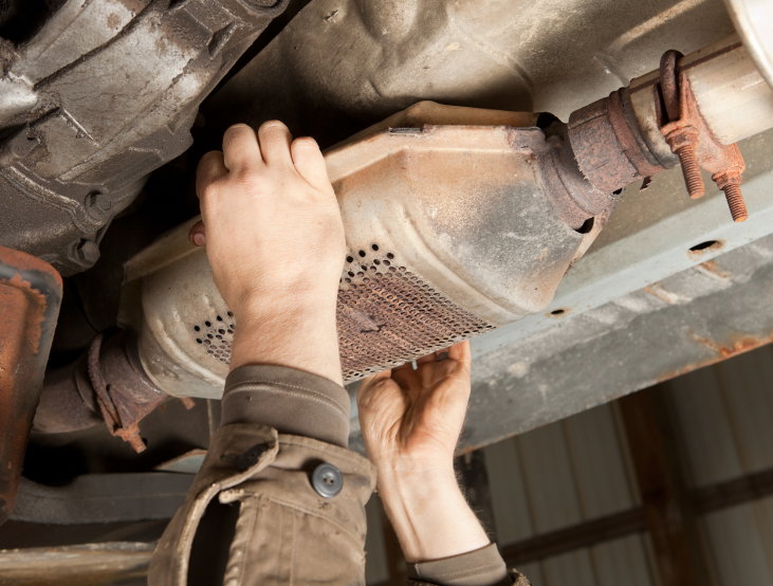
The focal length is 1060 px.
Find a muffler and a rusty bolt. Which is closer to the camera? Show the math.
Muffler: pixel (404, 242), depth: about 74.7 cm
Rusty bolt: pixel (687, 158), depth: about 67.3 cm
Comparison: 67.3 < 74.7
Answer: rusty bolt
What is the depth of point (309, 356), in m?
0.68
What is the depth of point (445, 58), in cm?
77.5
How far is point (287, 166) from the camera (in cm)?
74.9
